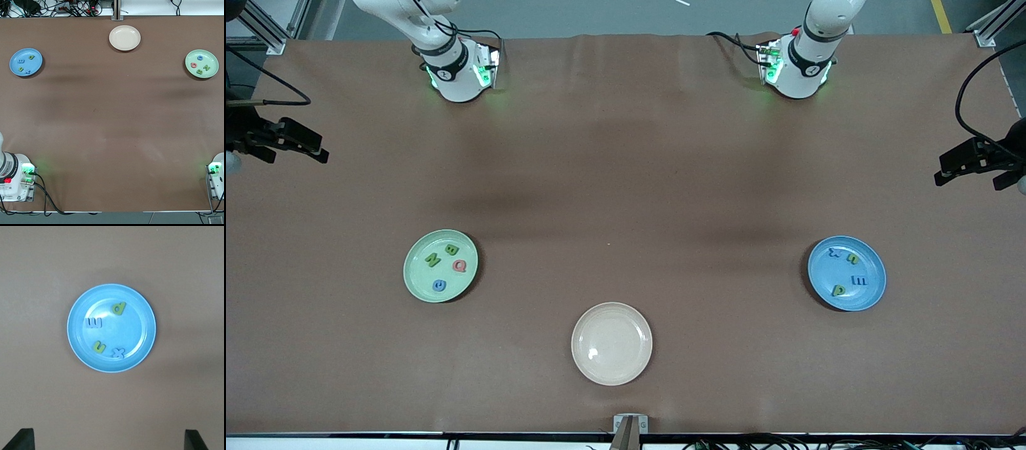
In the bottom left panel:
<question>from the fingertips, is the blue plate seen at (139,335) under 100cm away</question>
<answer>Yep.</answer>
